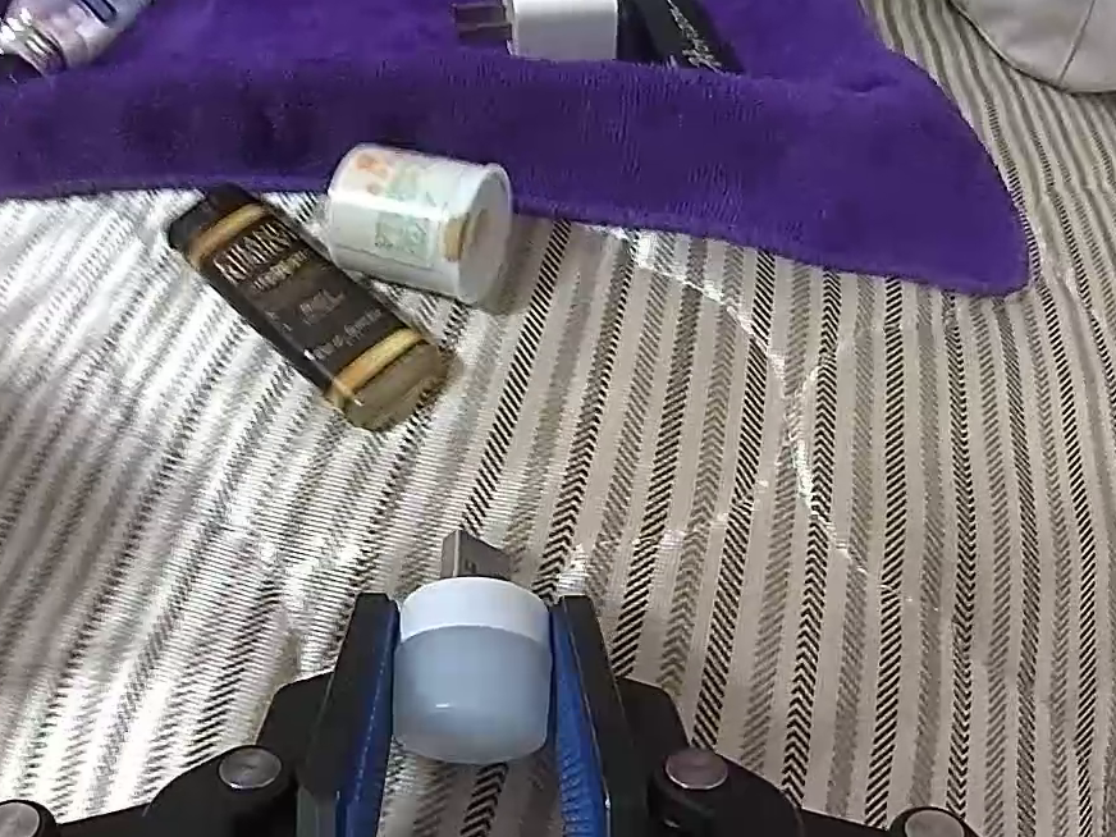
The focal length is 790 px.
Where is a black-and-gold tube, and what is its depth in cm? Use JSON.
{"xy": [318, 307], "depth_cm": 15.9}
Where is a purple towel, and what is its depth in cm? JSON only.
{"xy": [328, 110], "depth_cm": 16.8}
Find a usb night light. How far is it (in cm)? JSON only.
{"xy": [467, 678], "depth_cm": 10.4}
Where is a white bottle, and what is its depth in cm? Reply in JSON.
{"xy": [419, 220], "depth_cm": 15.0}
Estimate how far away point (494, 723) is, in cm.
10.5
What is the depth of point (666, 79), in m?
0.150
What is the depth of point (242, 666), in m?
0.128
